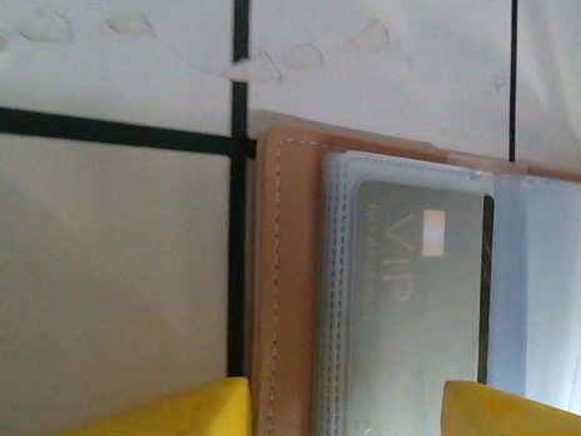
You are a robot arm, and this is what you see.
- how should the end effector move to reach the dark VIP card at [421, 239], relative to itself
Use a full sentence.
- Along the gripper's own axes, the dark VIP card is offset from the fingertips by 18 millimeters right, 19 millimeters up and 31 millimeters forward.
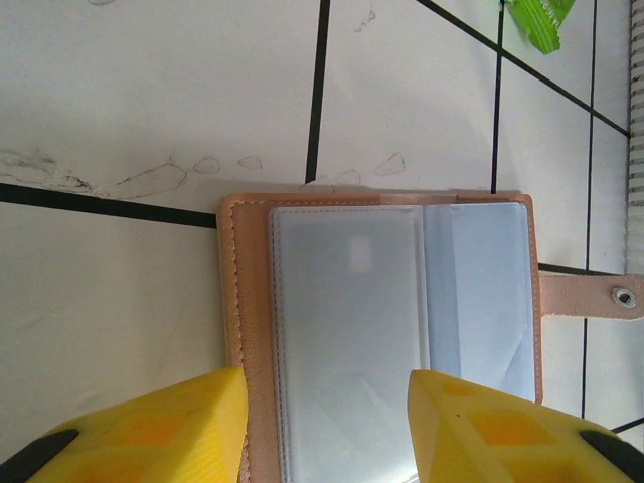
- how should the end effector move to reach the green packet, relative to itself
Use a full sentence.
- Along the gripper's own axes, the green packet is offset from the fingertips by 101 millimeters right, 84 millimeters up and 144 millimeters forward.
